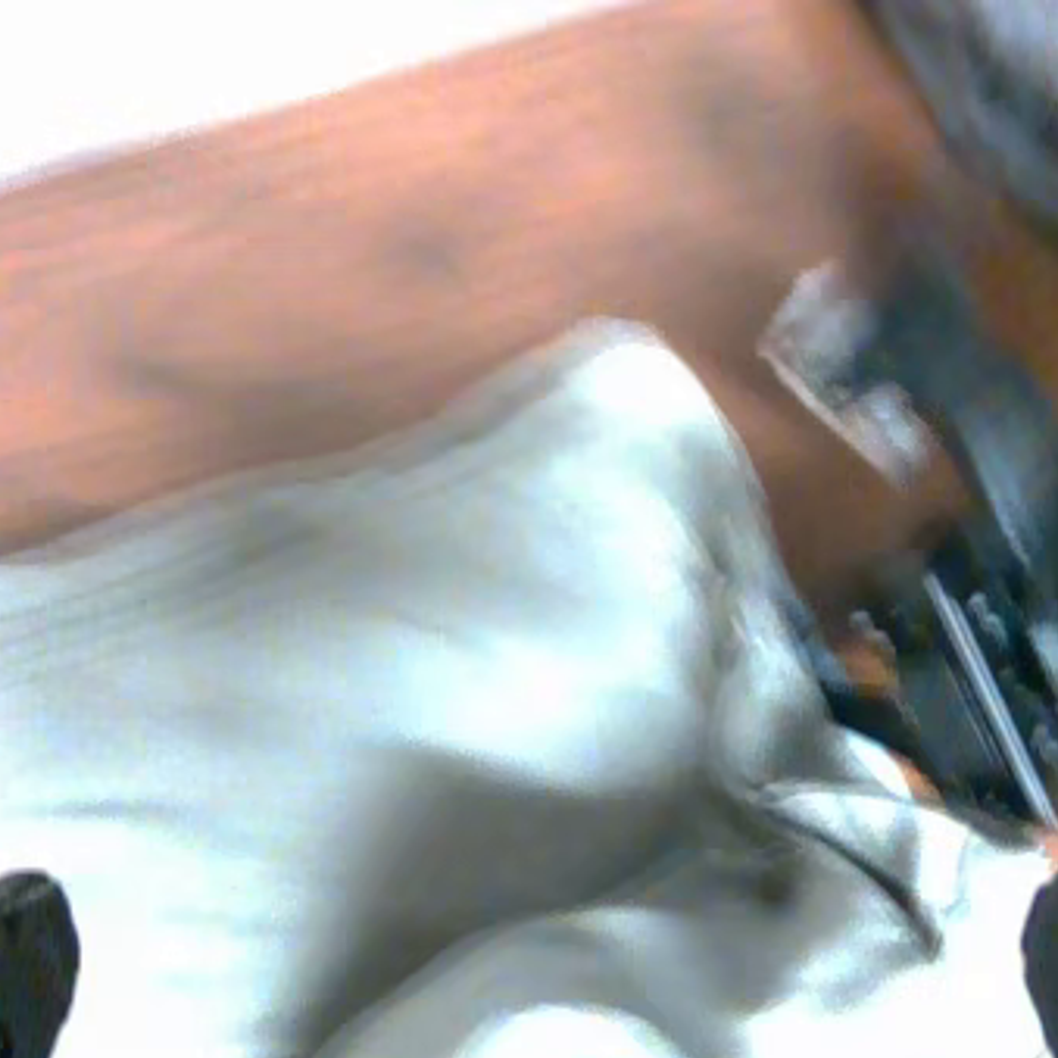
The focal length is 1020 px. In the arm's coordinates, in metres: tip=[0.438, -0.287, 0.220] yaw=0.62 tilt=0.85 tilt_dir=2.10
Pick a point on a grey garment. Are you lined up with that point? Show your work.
Grey garment: at (397, 738)
Spot straight below the gripper: (470, 957)
Gap right in the image: about -0.024 m
Gap up in the image: about 0.059 m
Image right, in the arm's axes = (cos(yaw), sin(yaw)) = (cos(0.62), sin(0.62)) = (0.814, 0.581)
Image up, in the arm's axes = (-sin(yaw), cos(yaw)) = (-0.581, 0.814)
Move = gap right * image right + gap up * image up = -0.024 * (0.814, 0.581) + 0.059 * (-0.581, 0.814) = (-0.054, 0.034) m
Goal = tip + move = (0.438, -0.287) + (-0.054, 0.034) = (0.384, -0.253) m
Length of the move = sqrt((-0.054)^2 + 0.034^2) = 0.064 m
Lined up (within 0.02 m)? 0.064 >= 0.02, so no
